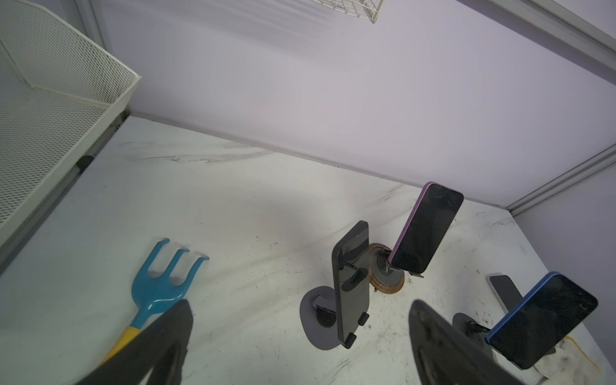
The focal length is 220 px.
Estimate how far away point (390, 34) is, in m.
0.384
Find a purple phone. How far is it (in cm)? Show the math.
Position in the image: (439, 201)
Opposite edges: (404, 269), (446, 187)
Size in the image = sqrt((446 - 404)**2 + (269 - 187)**2) = 92 px
Real size ~ 14.4 cm
Distance = focal length * real size / size in the image = 220 * 14.4 / 92 = 34.4 cm
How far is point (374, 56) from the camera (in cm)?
41.0
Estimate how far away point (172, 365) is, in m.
0.082
